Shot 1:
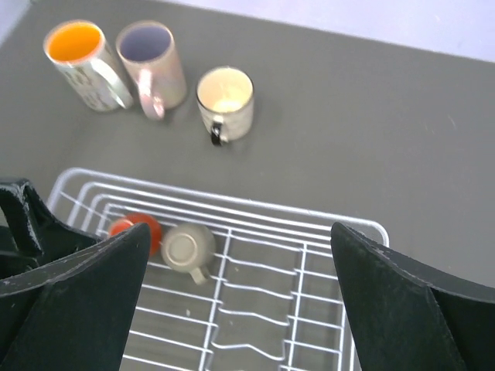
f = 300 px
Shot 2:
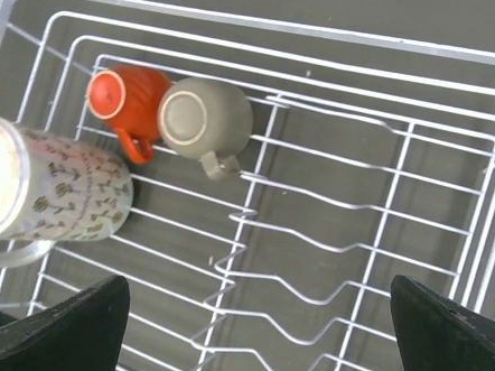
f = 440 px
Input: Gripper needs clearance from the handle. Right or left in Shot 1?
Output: right
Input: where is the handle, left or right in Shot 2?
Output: left
